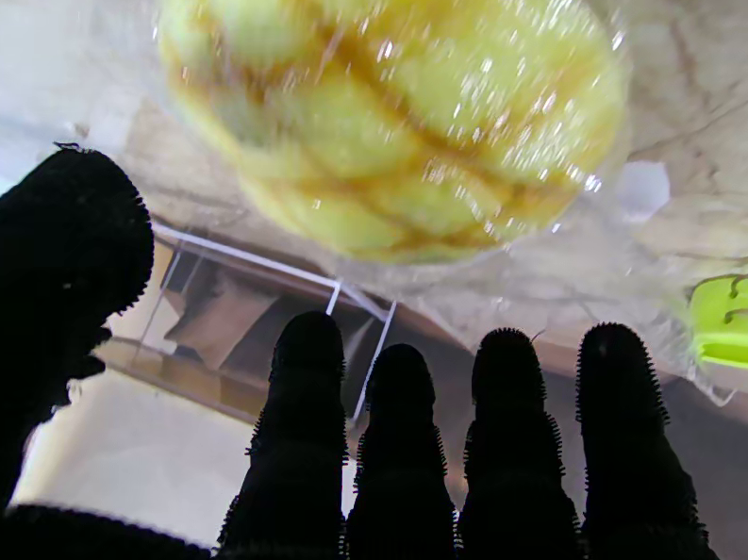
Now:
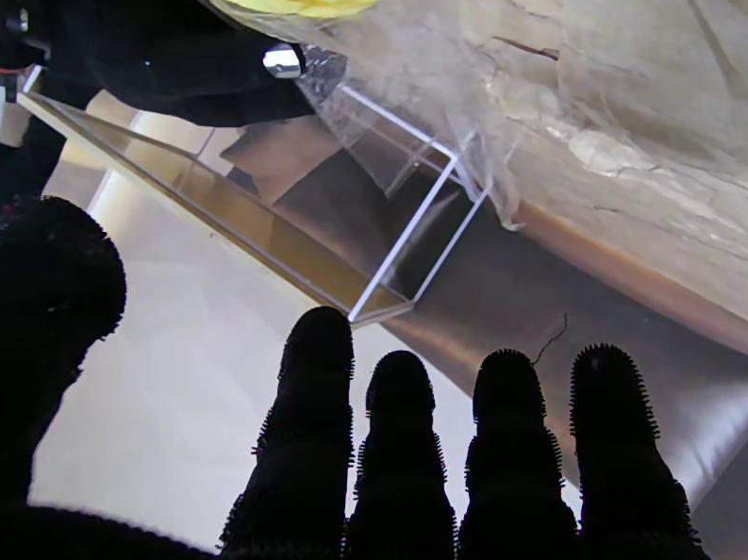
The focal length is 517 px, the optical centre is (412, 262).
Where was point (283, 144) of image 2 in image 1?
[219, 315]
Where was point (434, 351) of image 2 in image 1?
hidden
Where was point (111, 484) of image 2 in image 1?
out of view
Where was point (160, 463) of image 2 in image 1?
out of view
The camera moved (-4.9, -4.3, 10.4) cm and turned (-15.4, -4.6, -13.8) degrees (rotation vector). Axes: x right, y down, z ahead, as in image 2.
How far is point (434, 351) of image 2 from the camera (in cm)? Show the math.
In image 1: hidden, so can't triangulate
Depth by eye ≈ 58.3 cm
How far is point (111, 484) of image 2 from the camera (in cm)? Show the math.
In image 1: out of view, so can't triangulate
Depth by eye ≈ 74.2 cm
